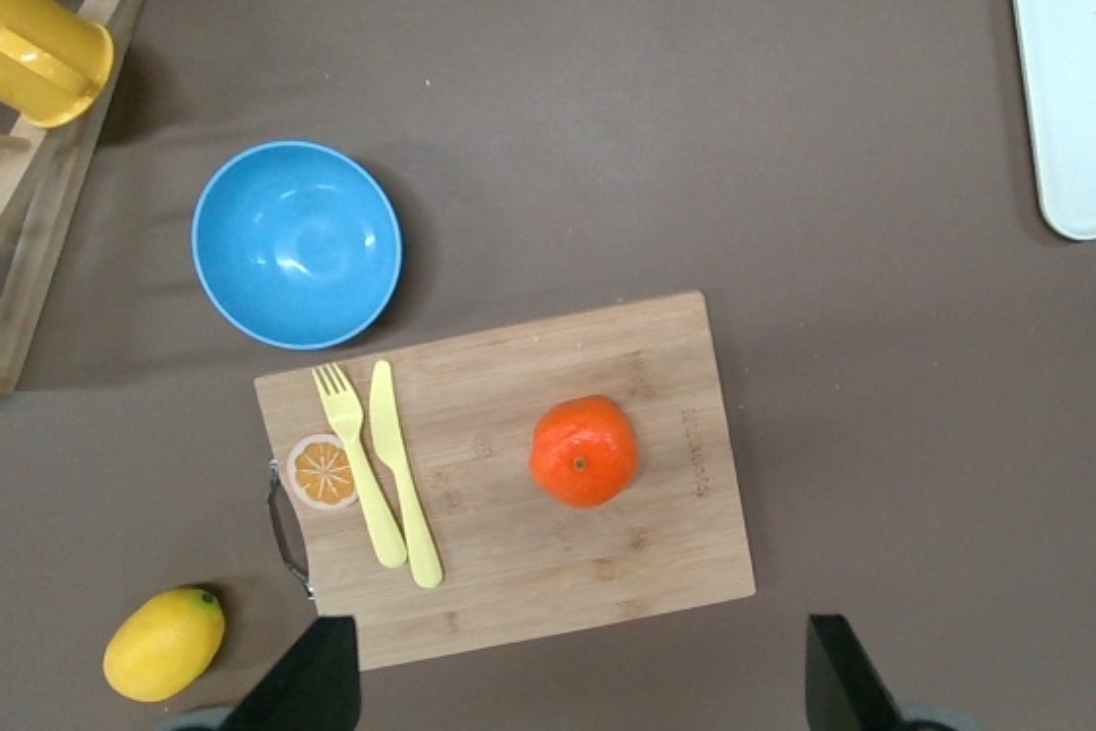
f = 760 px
Query: Give your best guess for how wide the orange at (x=584, y=454) is.
Options: 11.2 cm | 7.0 cm
Result: 7.0 cm
Query: how far away is the wooden board at (x=537, y=566) from the camera in this shot
Options: 13.7 cm | 56.8 cm | 35.4 cm | 22.0 cm
Result: 56.8 cm
